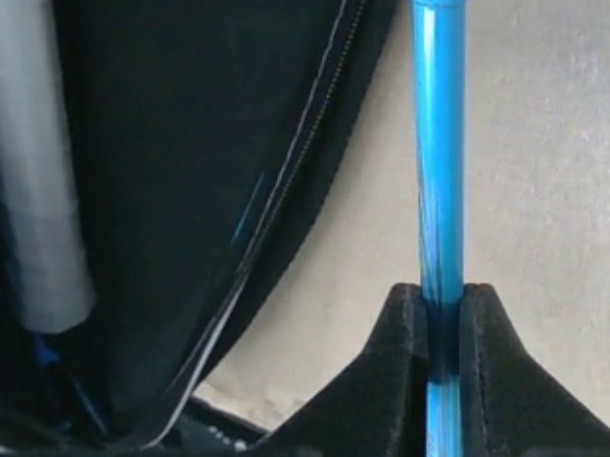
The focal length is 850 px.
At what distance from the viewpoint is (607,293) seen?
206mm

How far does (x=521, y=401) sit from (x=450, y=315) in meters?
0.034

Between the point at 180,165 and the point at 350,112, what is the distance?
47mm

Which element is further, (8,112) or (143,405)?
(143,405)

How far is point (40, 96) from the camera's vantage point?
21.4 cm

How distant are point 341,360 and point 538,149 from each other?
12.4 cm

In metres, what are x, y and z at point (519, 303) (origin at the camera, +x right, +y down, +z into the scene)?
(0.059, 0.021, 0.228)

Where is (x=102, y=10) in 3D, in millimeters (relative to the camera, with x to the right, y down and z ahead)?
(-47, -52, 213)

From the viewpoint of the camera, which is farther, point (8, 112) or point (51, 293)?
point (51, 293)

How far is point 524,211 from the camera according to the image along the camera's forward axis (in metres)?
0.211

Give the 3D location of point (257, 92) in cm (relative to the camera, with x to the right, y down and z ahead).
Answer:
(-1.1, -3.4, 22.0)

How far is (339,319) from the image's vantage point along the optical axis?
0.286m

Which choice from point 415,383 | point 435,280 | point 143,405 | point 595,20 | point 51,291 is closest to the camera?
point 415,383

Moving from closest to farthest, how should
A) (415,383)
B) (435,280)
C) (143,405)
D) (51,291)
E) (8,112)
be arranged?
(415,383)
(435,280)
(8,112)
(51,291)
(143,405)

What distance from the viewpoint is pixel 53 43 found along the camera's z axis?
213 mm

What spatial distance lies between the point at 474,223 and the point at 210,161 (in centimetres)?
7.2

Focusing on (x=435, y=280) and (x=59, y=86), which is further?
(x=59, y=86)

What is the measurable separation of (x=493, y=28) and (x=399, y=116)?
0.134 ft

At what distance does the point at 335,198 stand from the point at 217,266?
41 mm

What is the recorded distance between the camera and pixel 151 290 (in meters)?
0.252

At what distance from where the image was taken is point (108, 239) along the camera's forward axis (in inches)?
9.74

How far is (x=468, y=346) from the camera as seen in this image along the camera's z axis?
11.1cm

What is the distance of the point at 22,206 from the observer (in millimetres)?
229
